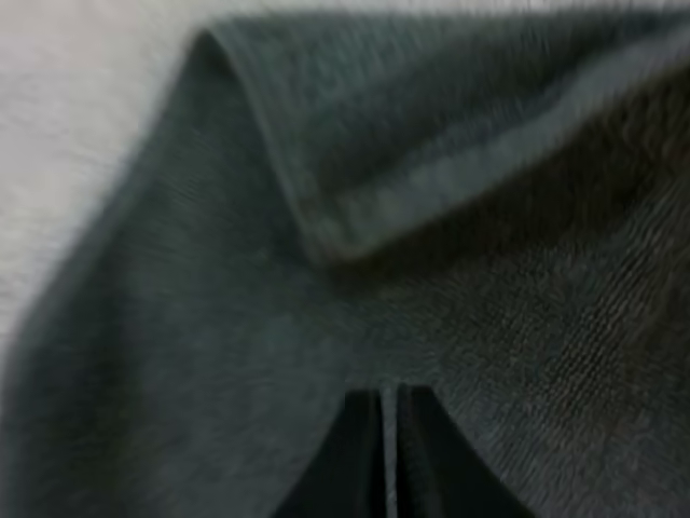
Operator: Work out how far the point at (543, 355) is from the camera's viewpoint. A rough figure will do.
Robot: Approximately 18 centimetres.
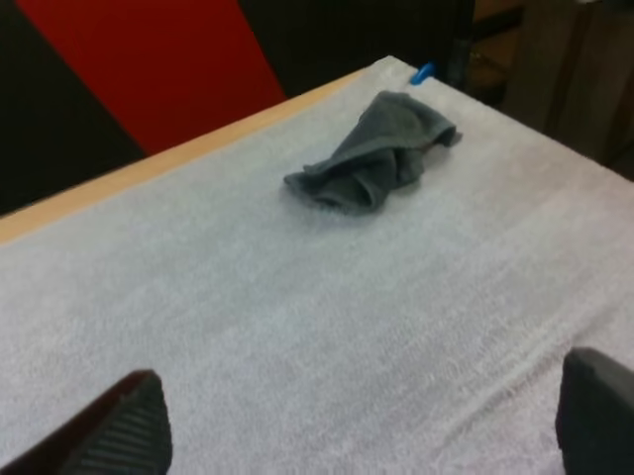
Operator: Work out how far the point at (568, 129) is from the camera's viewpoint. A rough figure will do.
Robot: Approximately 133 centimetres.
